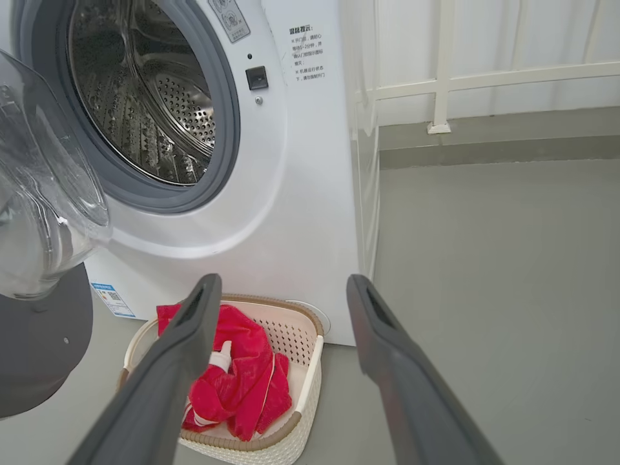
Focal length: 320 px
the drum at x=151, y=97 ↔ the spot at x=425, y=28 distance	94cm.
more remote of the drum at x=151, y=97 and the spot at x=324, y=180	The drum at x=151, y=97.
distance the spot at x=425, y=53 to the spot at x=418, y=407	137cm.
dist the spot at x=305, y=420 to the spot at x=429, y=377	41cm.
dist the spot at x=434, y=385 to the spot at x=324, y=180	35cm.
the spot at x=425, y=53 camera distance	120cm.
range to the spot at x=434, y=385	7cm.
the spot at x=305, y=420 z-depth	41cm.
